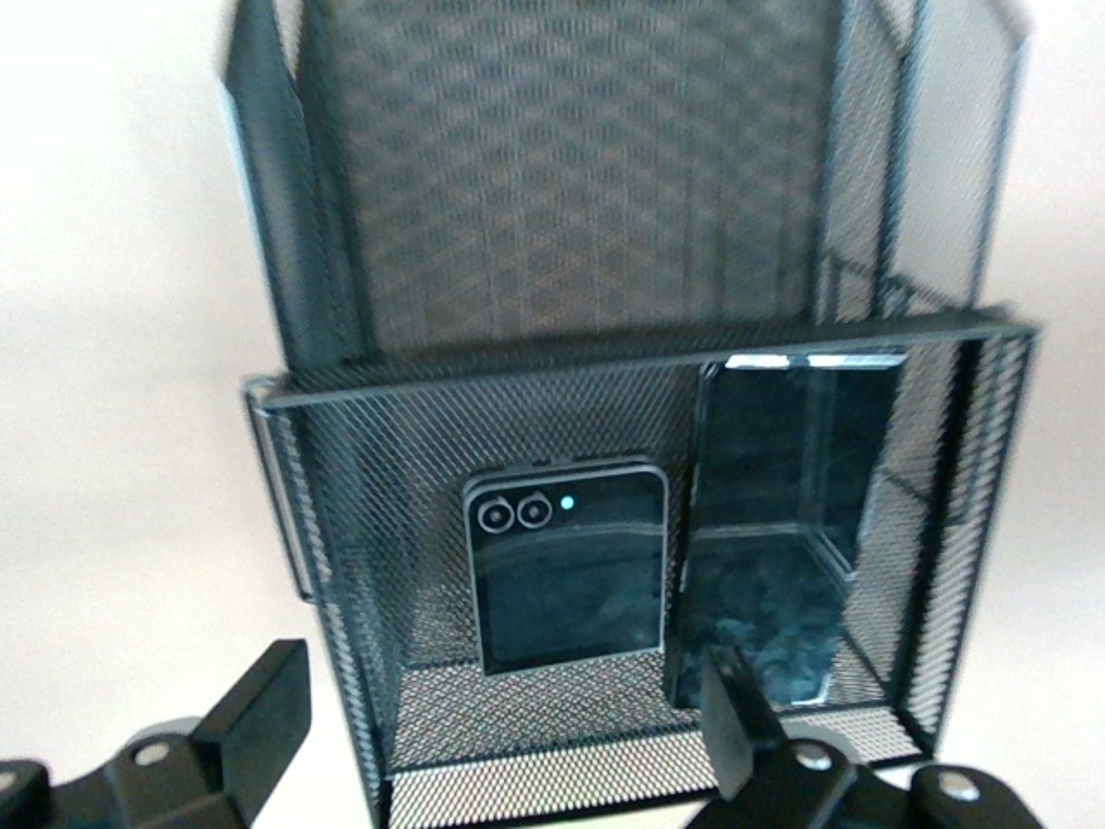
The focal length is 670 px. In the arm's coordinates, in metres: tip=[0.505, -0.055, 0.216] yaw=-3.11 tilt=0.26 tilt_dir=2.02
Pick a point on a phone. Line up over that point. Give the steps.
Phone: at (565, 539)
Spot straight below the gripper: (500, 518)
Offset right in the picture ≈ 0.023 m
Offset up in the picture ≈ -0.011 m
Picture right, in the arm's axes = (cos(yaw), sin(yaw)) = (cos(-3.11), sin(-3.11)) = (-1.000, -0.032)
Picture up, in the arm's axes = (-sin(yaw), cos(yaw)) = (0.032, -1.000)
Move = offset right * picture right + offset up * picture up = 0.023 * (-1.000, -0.032) + (-0.011) * (0.032, -1.000) = (-0.023, 0.010) m
Target = tip + move = (0.505, -0.055) + (-0.023, 0.010) = (0.482, -0.045) m
Length of the move = sqrt((-0.023)^2 + 0.010^2) = 0.025 m
Lined up before the move (within 0.02 m)? 0.025 >= 0.02, so no
